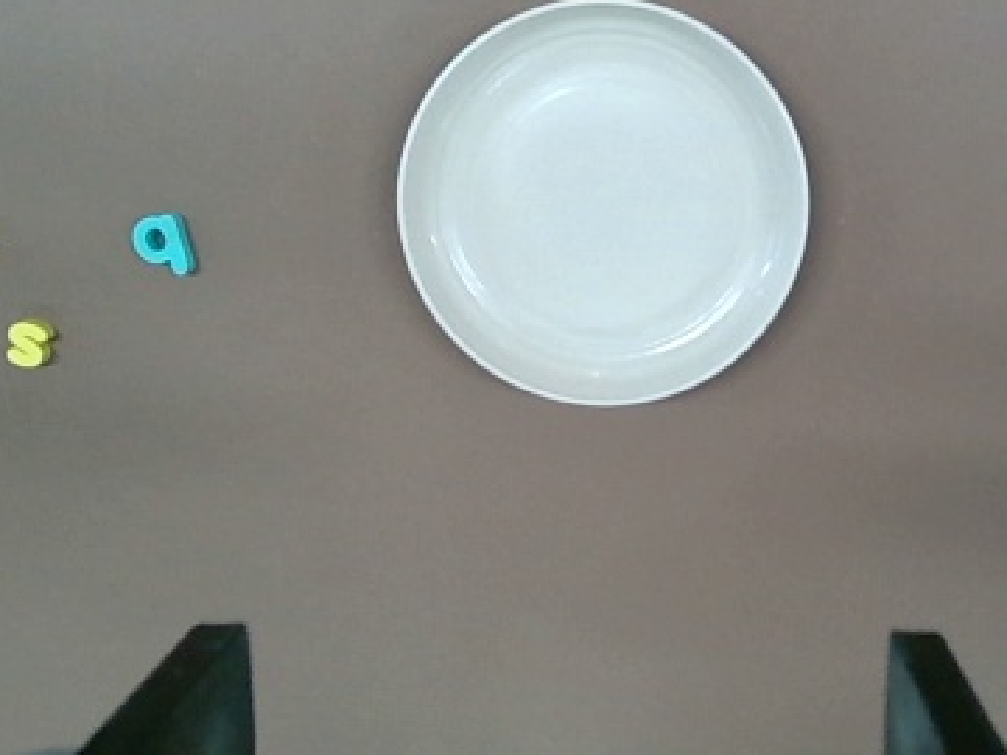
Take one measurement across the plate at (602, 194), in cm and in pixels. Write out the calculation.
True size ≈ 19.9 cm
Opposite edges: (398, 201), (806, 201)
Size in pixels = 806 - 398 = 408 px
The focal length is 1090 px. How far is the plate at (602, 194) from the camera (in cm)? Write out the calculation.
Depth = focal length * true size / size in pixels = 1090 * 19.9 / 408 = 53.2 cm
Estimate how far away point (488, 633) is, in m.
0.59
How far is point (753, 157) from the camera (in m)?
0.53
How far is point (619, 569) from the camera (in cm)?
58.4
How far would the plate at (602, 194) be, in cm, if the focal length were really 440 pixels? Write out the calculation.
Depth = focal length * true size / size in pixels = 440 * 19.9 / 408 = 21.5 cm
